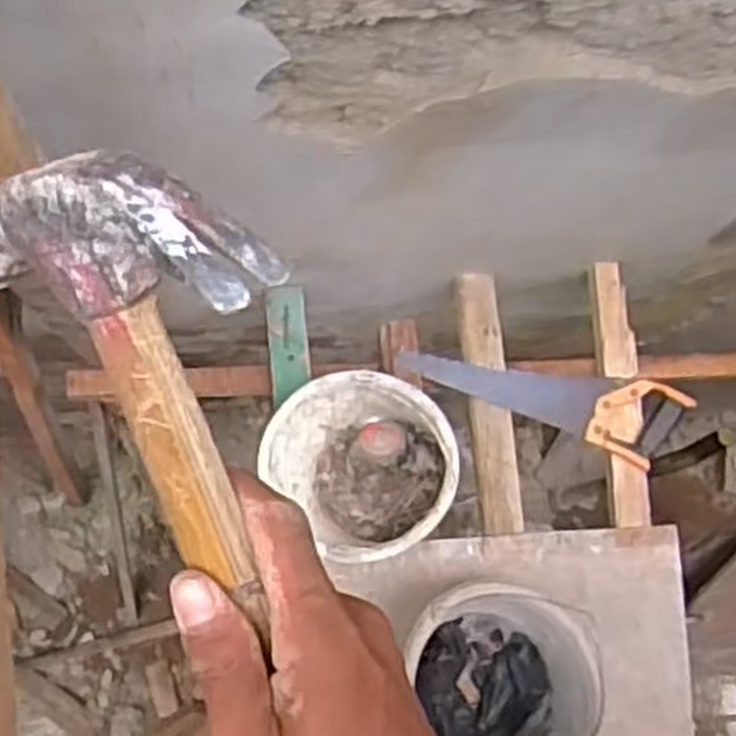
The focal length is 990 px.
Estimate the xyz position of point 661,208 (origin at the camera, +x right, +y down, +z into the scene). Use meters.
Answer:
(0.351, -0.191, 1.221)

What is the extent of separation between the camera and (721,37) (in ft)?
2.631

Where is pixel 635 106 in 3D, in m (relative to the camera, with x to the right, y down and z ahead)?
(0.236, -0.233, 0.902)

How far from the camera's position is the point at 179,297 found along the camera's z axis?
1590 mm

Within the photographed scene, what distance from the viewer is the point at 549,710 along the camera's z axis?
1.240 metres

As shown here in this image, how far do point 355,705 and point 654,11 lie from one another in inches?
24.17

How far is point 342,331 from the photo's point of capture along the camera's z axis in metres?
1.845

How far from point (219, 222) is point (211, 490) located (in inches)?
3.65

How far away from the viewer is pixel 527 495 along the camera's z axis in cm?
257.4

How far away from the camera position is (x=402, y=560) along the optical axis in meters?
1.358

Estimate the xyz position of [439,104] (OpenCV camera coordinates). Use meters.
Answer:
(0.059, -0.220, 0.836)

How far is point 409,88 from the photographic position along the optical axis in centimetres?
82.1

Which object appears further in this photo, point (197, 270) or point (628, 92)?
point (628, 92)

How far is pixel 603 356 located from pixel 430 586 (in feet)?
1.379

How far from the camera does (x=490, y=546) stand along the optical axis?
1.393 metres

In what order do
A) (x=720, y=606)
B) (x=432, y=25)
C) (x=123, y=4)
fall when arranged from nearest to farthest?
(x=123, y=4), (x=432, y=25), (x=720, y=606)

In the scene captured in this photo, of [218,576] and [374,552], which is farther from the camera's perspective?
[374,552]

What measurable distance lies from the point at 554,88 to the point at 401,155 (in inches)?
6.72

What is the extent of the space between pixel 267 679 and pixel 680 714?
119.8cm

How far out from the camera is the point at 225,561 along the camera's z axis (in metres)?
0.325

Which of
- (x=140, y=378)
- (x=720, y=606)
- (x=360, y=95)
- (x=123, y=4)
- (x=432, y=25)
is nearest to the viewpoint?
(x=140, y=378)

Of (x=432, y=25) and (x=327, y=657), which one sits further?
(x=432, y=25)

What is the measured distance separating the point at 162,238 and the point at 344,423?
1.089 meters
